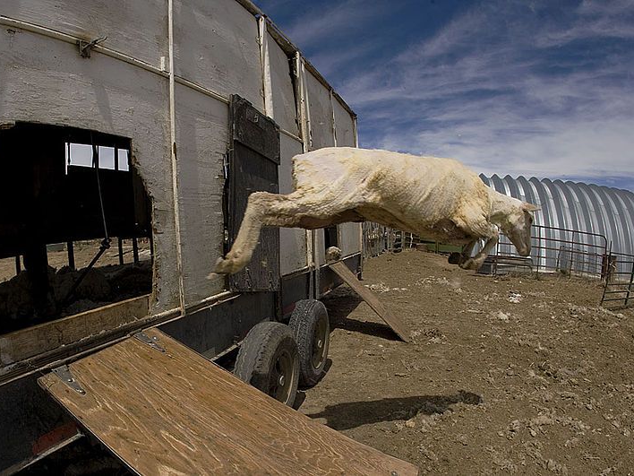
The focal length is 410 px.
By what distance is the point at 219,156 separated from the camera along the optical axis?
390 cm

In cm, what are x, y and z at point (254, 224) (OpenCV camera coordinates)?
(-41, -9, 273)

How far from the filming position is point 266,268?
4.61 m

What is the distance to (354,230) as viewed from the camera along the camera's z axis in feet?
30.8

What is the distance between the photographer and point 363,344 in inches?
275

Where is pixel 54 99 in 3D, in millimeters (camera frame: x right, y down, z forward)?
(-1485, -779, 2332)

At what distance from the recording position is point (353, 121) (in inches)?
396

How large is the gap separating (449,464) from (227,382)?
7.48 feet

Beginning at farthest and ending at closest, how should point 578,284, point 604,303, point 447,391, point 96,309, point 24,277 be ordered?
1. point 578,284
2. point 604,303
3. point 447,391
4. point 24,277
5. point 96,309

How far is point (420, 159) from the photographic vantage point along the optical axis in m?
3.07

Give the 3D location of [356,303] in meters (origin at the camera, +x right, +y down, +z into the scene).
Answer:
(0.96, 1.58, 9.95)

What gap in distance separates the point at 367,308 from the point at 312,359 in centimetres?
420

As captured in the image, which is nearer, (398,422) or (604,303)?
(398,422)

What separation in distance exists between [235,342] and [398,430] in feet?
6.34

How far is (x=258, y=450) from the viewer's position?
2.30 m

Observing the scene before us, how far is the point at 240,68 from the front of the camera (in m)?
4.34

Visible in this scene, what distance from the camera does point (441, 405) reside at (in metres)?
4.76

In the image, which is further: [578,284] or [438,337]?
[578,284]

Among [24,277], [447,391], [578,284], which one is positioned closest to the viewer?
[24,277]

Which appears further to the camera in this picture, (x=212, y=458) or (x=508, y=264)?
(x=508, y=264)

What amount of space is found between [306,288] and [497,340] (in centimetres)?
357

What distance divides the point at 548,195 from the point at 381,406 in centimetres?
1744

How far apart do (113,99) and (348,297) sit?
8468 mm
